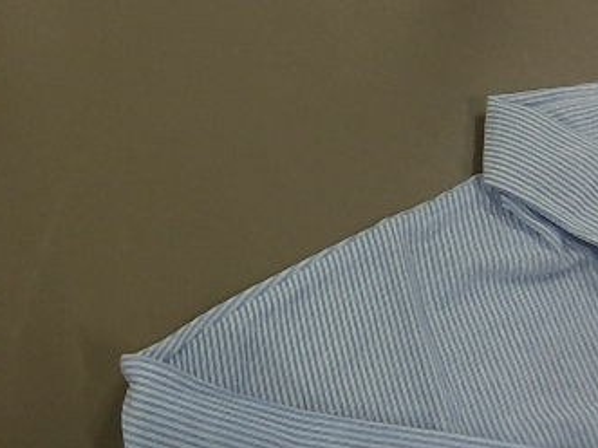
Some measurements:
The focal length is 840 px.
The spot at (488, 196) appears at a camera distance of 0.350 meters.
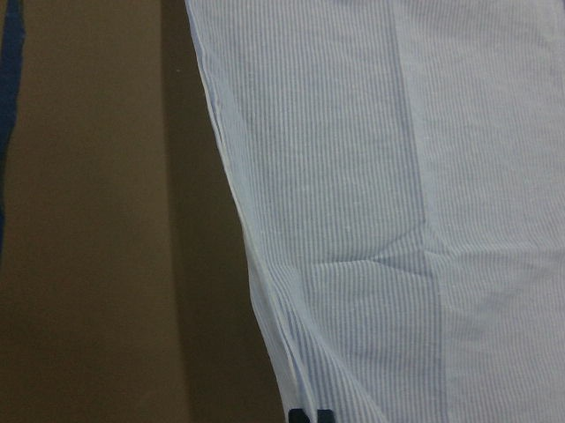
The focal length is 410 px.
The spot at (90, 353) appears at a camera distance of 0.176 meters.
